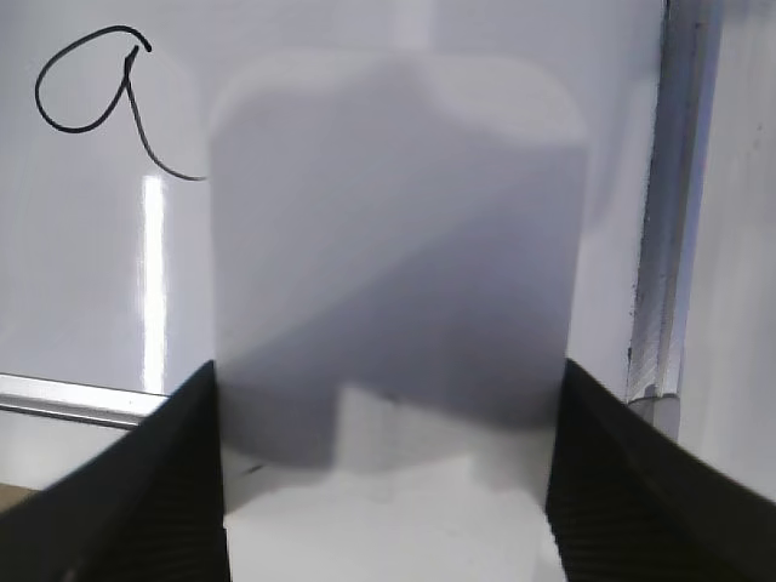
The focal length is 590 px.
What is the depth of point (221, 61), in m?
0.249
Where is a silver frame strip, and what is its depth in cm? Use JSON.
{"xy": [109, 406], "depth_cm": 28.5}
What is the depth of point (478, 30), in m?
0.226
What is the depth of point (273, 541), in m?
0.113
